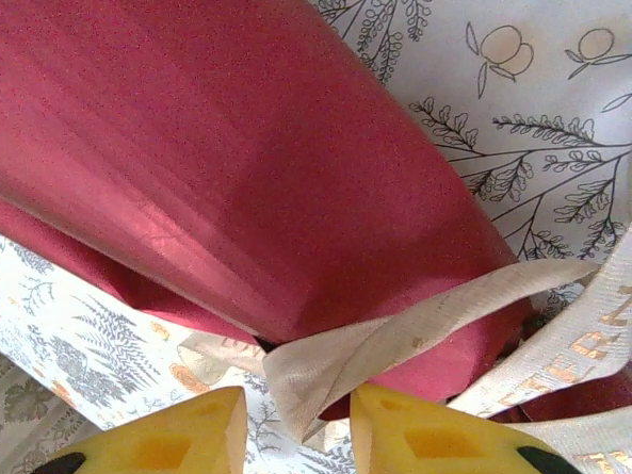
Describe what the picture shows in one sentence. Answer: A yellow two-fingered gripper is close to a dark red wrapped item with a cream lettered ribbon, lying on a white surface patterned with plants and fruit.
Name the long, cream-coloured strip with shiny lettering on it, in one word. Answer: Ribbon
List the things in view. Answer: Dark red wrap, cream ribbon, patterned fabric, yellow gripper fingers
how far do the fingers have to go forward to get to the dark red paper @ (216, 151)
In cm, please. Just the number. Answer: 1.3
If you want to line up with the dark red paper @ (216, 151), is it a left or a right move? Answer: left
